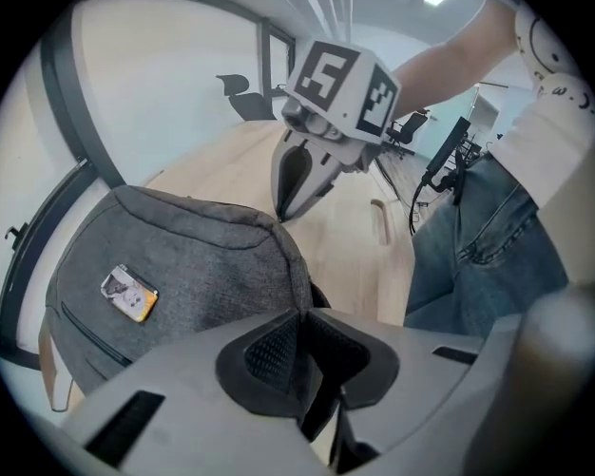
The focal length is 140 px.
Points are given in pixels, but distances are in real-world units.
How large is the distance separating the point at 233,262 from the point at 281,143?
6.03 inches

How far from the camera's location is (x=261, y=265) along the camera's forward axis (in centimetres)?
15.3

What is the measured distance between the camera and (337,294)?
166mm

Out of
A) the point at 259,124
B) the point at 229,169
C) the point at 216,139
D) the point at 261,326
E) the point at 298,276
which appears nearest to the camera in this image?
the point at 261,326

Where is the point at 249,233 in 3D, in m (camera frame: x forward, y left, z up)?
(0.172, 0.059, 0.006)

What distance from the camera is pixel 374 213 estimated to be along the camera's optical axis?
256 millimetres

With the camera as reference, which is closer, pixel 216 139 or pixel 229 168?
pixel 229 168

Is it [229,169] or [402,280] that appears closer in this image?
[402,280]

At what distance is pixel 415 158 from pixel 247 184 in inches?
151.57

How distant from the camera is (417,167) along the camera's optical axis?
211.3 cm

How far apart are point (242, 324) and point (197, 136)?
113.6 centimetres

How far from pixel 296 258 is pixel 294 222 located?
90 mm

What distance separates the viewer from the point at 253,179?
30.2cm

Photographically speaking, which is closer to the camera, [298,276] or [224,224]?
[298,276]

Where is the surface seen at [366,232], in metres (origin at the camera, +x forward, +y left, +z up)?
(0.225, -0.114, 0.010)

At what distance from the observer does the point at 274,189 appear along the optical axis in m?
0.179

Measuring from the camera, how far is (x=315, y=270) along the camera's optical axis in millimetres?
183

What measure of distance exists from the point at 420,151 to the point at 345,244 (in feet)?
13.089

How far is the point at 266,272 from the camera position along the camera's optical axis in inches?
5.92

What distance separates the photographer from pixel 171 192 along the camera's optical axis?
0.926 feet

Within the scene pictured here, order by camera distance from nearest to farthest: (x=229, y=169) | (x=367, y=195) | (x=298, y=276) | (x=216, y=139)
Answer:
(x=298, y=276) < (x=367, y=195) < (x=229, y=169) < (x=216, y=139)

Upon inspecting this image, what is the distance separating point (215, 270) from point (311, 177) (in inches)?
5.83

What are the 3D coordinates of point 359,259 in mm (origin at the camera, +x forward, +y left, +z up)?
(194, -89, -31)
